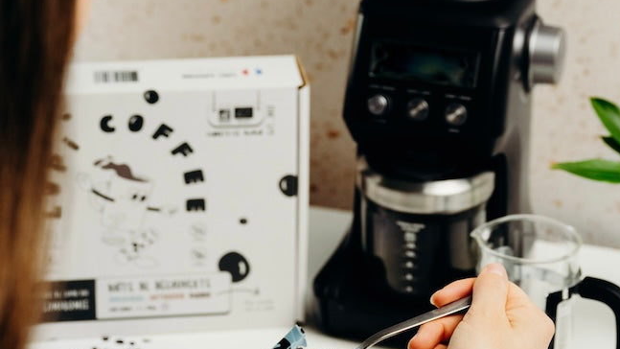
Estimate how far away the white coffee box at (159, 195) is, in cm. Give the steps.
Endpoints: (175, 60), (175, 331)
True size: about 28.1 cm
Apparent size = 331 - 60 = 271 px
Focal length: about 1030 px
Distance from the camera = focal length * true size / apparent size = 1030 * 28.1 / 271 = 106.8 cm
